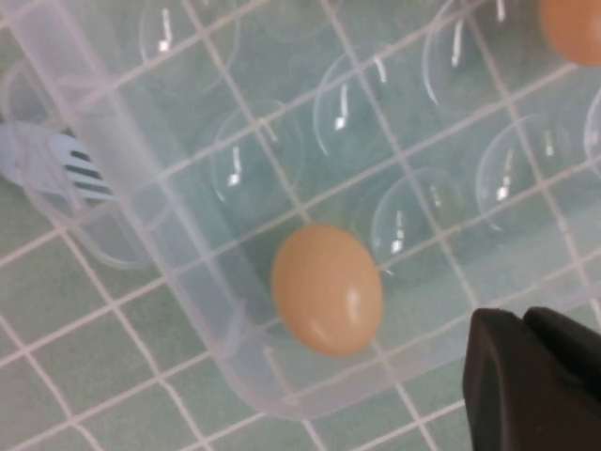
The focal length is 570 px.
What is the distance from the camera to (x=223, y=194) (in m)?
0.239

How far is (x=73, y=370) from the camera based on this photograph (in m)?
0.262

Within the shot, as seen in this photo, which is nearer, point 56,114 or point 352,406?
point 56,114

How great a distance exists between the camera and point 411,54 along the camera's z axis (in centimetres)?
22.6

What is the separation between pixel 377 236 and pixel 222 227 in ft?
0.219

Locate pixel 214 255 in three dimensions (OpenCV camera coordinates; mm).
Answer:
(-38, 10, 247)

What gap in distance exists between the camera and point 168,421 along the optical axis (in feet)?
0.876

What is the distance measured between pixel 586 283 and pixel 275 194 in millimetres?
138

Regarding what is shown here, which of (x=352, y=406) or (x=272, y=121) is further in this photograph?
(x=352, y=406)

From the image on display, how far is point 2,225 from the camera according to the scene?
247 millimetres

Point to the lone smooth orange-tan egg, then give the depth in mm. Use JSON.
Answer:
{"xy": [328, 288], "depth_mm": 206}

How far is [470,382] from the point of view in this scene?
117mm

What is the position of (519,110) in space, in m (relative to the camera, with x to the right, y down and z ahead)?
(0.087, -0.048, 0.231)

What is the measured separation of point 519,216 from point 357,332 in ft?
0.294

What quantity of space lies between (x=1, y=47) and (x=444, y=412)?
24.4 centimetres

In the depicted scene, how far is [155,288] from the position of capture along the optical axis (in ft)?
0.827

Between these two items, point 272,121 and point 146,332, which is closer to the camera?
point 272,121

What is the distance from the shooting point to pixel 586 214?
0.787 ft
